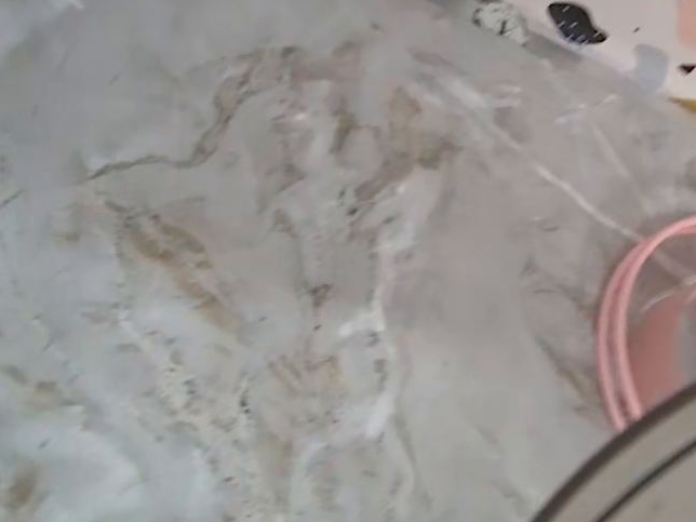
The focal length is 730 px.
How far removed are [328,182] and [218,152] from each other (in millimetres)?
54

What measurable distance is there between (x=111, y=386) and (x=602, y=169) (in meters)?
0.310

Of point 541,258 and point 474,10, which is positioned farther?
point 474,10

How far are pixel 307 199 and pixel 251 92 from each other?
0.190 feet

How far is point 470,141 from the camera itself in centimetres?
42.0

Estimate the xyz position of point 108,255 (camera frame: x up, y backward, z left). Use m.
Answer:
(0.001, -0.332, 0.098)

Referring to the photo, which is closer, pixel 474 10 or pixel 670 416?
pixel 670 416

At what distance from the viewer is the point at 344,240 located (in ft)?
1.222

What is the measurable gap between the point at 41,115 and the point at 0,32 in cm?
3.8

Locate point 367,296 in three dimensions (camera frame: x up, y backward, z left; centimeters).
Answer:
(-1.8, -36.8, -1.3)

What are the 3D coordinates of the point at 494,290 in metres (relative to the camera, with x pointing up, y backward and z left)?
(-0.016, -0.395, -0.083)

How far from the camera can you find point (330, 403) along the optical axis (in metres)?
0.345

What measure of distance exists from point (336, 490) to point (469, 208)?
16.1 centimetres

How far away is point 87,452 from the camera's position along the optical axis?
307mm

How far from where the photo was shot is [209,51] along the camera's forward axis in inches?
14.88

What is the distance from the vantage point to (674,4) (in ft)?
1.495

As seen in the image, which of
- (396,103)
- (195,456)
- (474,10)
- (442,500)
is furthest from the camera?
(474,10)

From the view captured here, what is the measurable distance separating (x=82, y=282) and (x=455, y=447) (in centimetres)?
18.4

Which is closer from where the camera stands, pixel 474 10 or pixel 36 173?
pixel 36 173

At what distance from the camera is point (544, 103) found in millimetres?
451

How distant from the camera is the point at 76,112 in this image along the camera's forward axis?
34.7cm

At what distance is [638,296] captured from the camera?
0.432 m

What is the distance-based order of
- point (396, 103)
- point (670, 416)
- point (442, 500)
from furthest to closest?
point (396, 103)
point (442, 500)
point (670, 416)
